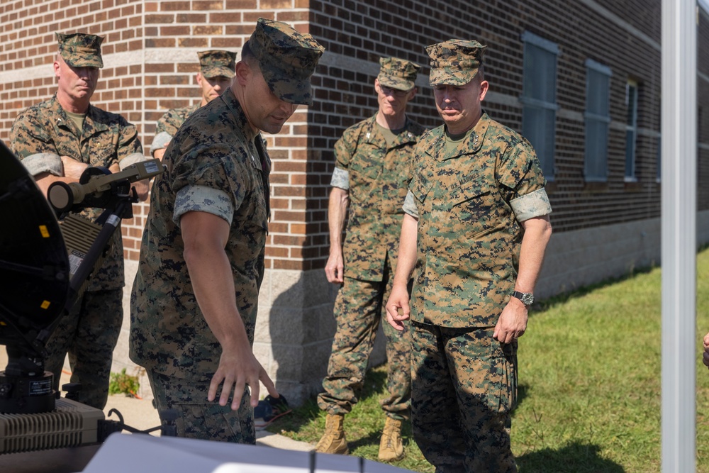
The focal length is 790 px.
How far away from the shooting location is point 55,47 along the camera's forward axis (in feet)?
24.1

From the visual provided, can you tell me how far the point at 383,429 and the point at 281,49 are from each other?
11.5ft

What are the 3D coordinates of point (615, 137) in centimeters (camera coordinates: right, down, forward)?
(471, -179, 1425)

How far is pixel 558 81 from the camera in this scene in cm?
1143

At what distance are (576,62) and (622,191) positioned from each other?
3484 millimetres

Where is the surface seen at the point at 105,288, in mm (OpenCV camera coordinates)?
(-1407, 297, 4480)

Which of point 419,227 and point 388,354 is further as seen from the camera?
point 388,354

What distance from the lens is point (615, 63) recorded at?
45.9 feet

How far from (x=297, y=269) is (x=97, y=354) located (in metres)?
1.86

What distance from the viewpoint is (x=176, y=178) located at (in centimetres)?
254

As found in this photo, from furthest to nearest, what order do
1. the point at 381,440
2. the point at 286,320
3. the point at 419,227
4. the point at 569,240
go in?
the point at 569,240 → the point at 286,320 → the point at 381,440 → the point at 419,227

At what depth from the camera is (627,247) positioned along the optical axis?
1471 centimetres

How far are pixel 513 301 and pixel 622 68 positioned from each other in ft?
39.3

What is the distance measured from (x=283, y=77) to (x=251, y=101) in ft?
0.55

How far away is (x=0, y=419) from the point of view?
186cm

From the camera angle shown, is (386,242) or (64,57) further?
(386,242)

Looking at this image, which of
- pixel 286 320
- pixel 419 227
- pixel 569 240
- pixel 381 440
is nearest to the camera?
pixel 419 227

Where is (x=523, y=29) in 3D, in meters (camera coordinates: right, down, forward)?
(2.14, -2.62, 10.02)

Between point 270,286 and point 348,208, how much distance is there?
2.96 ft

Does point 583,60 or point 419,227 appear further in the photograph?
point 583,60

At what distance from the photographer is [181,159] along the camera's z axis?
2.55 meters

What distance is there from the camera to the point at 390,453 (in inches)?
195

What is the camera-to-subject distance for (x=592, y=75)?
12914mm
